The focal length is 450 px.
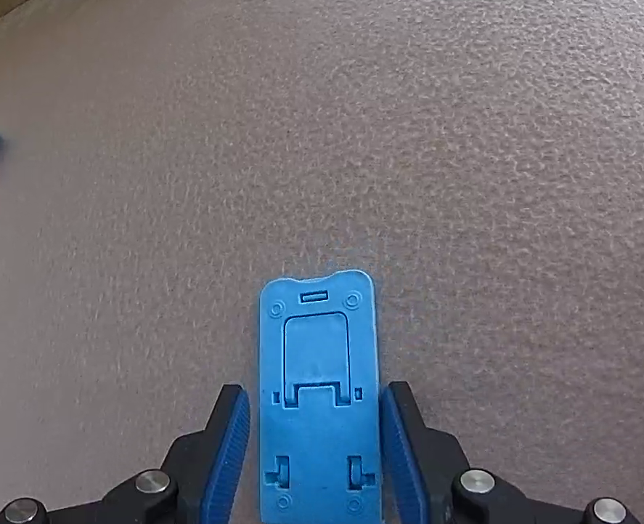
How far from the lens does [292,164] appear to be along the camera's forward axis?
0.157 meters

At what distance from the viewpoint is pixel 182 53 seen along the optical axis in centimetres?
19.7

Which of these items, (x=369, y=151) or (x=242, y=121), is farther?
(x=242, y=121)

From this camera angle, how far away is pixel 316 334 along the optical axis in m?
0.129

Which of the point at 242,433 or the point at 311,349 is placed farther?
the point at 311,349

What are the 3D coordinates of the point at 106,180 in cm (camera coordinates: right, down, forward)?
(-9.9, -3.9, 18.9)

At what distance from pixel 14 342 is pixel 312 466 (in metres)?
0.167

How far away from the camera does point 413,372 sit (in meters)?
0.124

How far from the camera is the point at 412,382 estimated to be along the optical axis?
12.3cm

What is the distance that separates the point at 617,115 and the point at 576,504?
0.124m

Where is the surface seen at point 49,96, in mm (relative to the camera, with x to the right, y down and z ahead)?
(-173, -108, 235)

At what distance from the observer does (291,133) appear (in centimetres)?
16.1

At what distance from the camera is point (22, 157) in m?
0.226

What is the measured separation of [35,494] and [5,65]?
339mm

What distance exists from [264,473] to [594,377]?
0.099 metres

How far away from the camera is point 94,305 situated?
0.170 meters

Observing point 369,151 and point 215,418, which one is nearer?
point 215,418

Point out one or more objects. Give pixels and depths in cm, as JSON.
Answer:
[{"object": "flat phone stand", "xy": [320, 406], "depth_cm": 12.1}]
